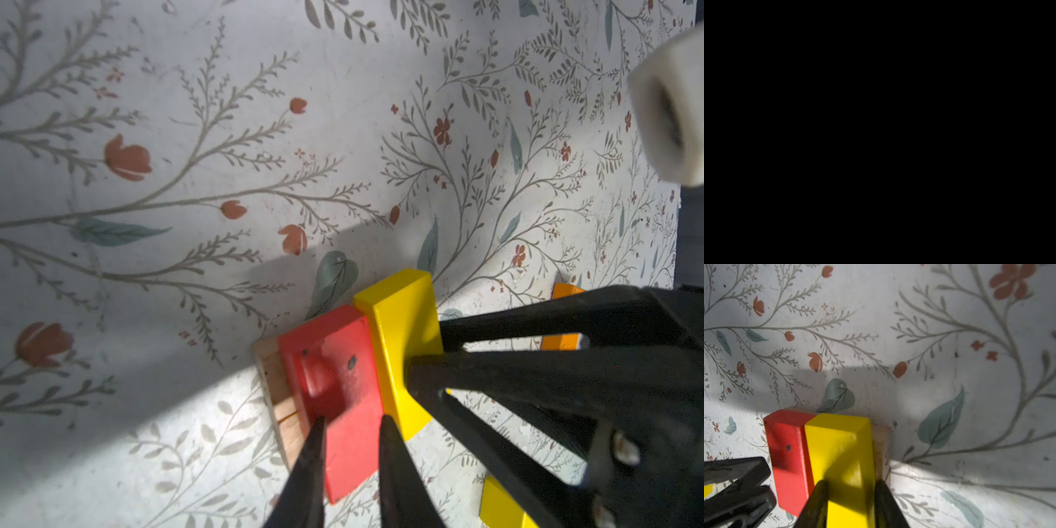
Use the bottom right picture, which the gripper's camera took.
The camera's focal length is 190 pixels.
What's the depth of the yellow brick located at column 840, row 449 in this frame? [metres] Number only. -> 0.085
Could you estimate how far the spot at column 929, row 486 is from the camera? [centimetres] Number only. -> 10.9
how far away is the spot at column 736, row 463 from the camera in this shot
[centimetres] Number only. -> 9.3
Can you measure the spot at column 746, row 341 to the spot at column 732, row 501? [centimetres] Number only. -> 10.3
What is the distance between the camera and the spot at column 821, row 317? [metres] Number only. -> 0.100
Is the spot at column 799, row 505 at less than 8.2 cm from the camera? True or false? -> false
